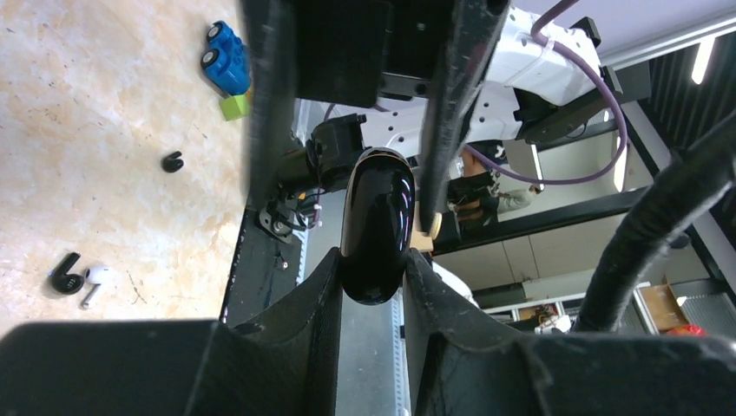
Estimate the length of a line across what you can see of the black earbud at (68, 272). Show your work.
Physical size ≈ 2.1 cm
Edges: (59, 264), (82, 285)
Apparent size = √((82 - 59)² + (285 - 264)²) = 31 px
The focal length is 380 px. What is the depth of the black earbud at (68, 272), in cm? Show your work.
Distance = focal length · physical size / apparent size = 380 · 2.1 / 31 = 25.7 cm
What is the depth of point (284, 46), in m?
0.13
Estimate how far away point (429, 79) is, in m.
0.17
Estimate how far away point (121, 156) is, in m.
0.33
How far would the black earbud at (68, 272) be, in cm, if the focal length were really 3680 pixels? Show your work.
Distance = focal length · physical size / apparent size = 3680 · 2.1 / 31 = 249.3 cm
